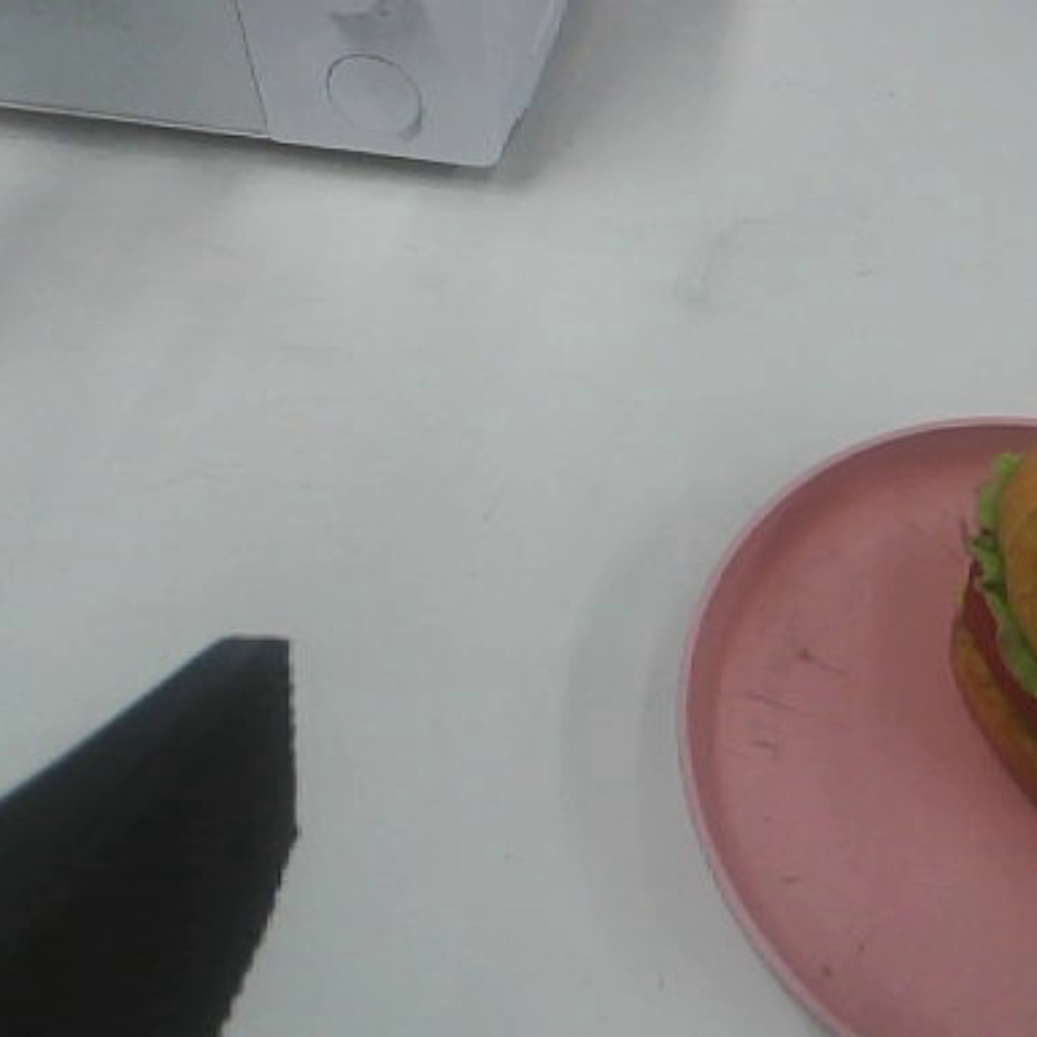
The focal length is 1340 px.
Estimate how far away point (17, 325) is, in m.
0.49
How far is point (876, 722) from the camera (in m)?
0.39
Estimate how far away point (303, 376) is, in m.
0.48
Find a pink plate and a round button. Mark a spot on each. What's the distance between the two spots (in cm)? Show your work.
Pink plate: at (884, 865), depth ~ 36.4 cm
Round button: at (374, 93), depth ~ 51.1 cm
Offset in the image plane ~ 29.4 cm
Depth offset = 51.1 - 36.4 = 14.7 cm
Distance = sqrt(offset in the image plane**2 + depth offset**2) = sqrt(29.4**2 + 14.7**2) = 32.9 cm
